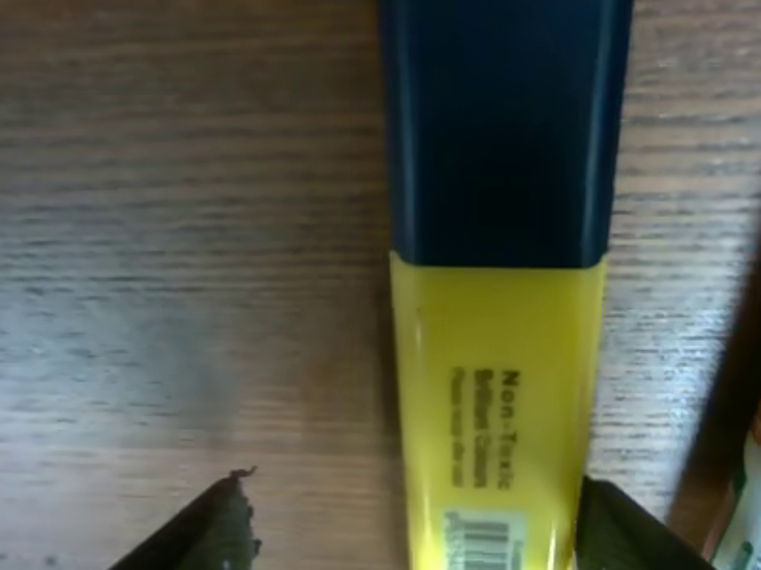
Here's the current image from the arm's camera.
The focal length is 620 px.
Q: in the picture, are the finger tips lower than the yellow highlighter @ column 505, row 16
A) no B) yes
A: B
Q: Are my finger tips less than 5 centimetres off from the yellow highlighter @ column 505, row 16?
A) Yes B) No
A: B
